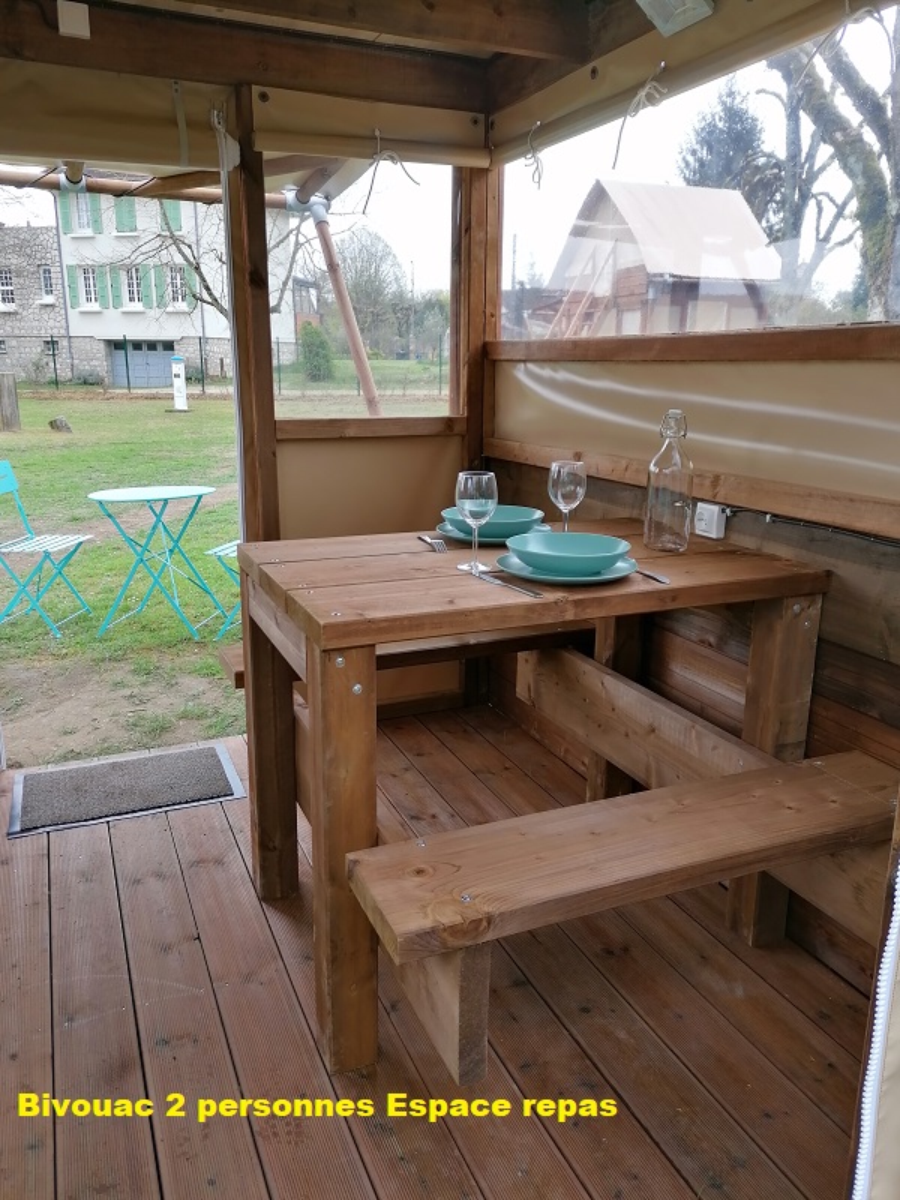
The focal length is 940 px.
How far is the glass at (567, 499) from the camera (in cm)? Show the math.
Opposite edges: (566, 460), (566, 531)
Physical span ≈ 14.5 cm
Apparent span = 531 - 460 = 71 px
Depth = focal length × physical span / apparent span = 940 × 14.5 / 71 = 192.0 cm
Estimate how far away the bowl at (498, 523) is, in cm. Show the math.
Opposite edges: (440, 522), (542, 522)
Physical span ≈ 22.7 cm
Apparent span = 542 - 440 = 102 px
Depth = focal length × physical span / apparent span = 940 × 22.7 / 102 = 209.2 cm
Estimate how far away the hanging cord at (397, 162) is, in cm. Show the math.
Opposite edges: (378, 132), (363, 216)
Physical span ≈ 24.6 cm
Apparent span = √((378 - 363)² + (216 - 132)²) = 85 px
Depth = focal length × physical span / apparent span = 940 × 24.6 / 85 = 272.0 cm
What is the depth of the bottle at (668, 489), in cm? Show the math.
Opposite edges: (674, 409), (666, 552)
Physical span ≈ 29.4 cm
Apparent span = √((674 - 666)² + (552 - 409)²) = 143 px
Depth = focal length × physical span / apparent span = 940 × 29.4 / 143 = 193.3 cm
